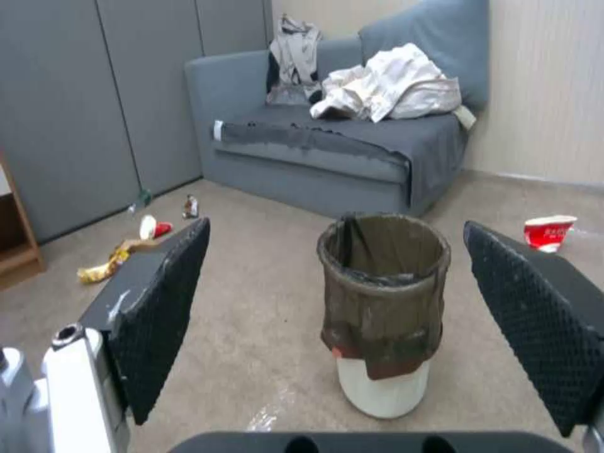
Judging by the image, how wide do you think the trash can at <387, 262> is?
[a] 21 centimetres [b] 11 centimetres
a
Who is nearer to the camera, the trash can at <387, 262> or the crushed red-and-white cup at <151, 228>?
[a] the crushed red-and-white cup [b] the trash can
b
